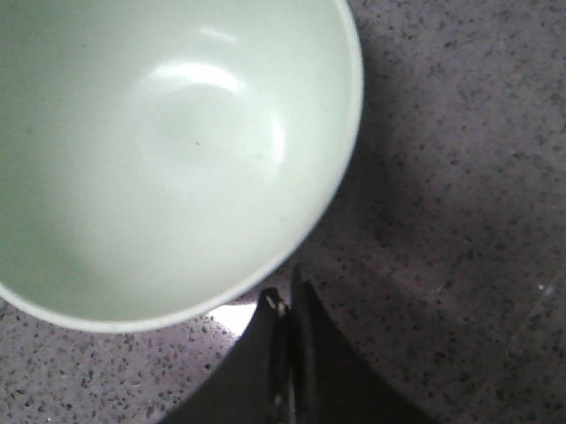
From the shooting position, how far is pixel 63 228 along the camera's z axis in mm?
153

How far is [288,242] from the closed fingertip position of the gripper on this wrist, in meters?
0.025

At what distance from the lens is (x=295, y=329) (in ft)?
0.306

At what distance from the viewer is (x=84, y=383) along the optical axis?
0.559 ft

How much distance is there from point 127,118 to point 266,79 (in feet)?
0.196

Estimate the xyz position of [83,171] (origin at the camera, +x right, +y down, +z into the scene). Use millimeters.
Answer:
(-75, -12, 168)

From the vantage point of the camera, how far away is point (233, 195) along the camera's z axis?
17.1 cm

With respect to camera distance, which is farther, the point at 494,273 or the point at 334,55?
the point at 494,273

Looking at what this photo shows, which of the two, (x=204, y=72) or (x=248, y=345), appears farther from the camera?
(x=204, y=72)

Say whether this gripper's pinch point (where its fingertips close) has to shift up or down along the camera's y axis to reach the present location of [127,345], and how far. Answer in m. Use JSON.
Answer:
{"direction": "down", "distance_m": 0.024}

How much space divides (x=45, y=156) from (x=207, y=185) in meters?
0.058

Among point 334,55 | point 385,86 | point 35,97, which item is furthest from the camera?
point 385,86

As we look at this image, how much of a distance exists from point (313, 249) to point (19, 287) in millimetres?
96

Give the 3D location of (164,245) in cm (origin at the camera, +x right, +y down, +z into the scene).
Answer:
(-4.4, 1.6, 16.4)

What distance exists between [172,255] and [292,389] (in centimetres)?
7.4

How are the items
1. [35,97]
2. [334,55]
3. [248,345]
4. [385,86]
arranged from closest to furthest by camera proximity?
[248,345]
[334,55]
[35,97]
[385,86]

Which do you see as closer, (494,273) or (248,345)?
(248,345)

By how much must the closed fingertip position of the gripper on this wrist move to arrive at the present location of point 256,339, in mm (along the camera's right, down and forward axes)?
(-8, -5, -31)

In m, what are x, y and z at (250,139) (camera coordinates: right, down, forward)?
(-0.012, -0.025, 0.174)

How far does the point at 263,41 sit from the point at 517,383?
0.147 meters

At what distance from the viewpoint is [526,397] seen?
14.7 centimetres

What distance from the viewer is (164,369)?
16.7 cm

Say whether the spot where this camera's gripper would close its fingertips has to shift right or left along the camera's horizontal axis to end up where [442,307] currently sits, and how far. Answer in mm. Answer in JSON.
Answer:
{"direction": "right", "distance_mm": 55}

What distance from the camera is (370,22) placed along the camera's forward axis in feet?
0.593

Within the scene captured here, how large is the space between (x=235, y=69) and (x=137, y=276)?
8.7 cm

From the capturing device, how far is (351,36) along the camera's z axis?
0.374 ft

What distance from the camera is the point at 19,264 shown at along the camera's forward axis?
127mm
